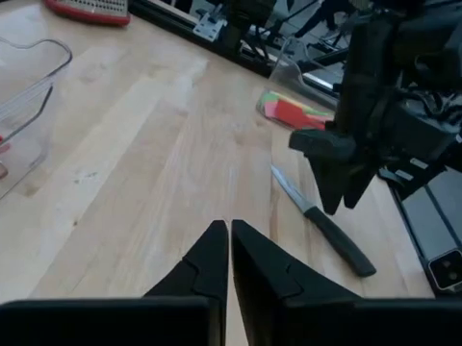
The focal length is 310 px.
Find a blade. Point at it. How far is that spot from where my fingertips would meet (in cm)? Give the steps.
Where the fingertips would meet: at (225, 230), depth ~ 11.0 cm
Blade: at (302, 202), depth ~ 41.3 cm
Ahead = object depth - fingertip depth = 41.3 - 11.0 = 30.3 cm
Right of the fingertips ~ 13.0 cm
Down from the fingertips ~ 1.6 cm
Total distance = sqrt(ahead**2 + right**2 + down**2) = sqrt(30.3**2 + 13.0**2 + 1.6**2) = 33.0 cm
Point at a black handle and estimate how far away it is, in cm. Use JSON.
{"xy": [346, 249], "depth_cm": 36.7}
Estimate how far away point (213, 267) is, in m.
0.071
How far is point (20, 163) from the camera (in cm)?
29.3
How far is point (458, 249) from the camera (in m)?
0.387
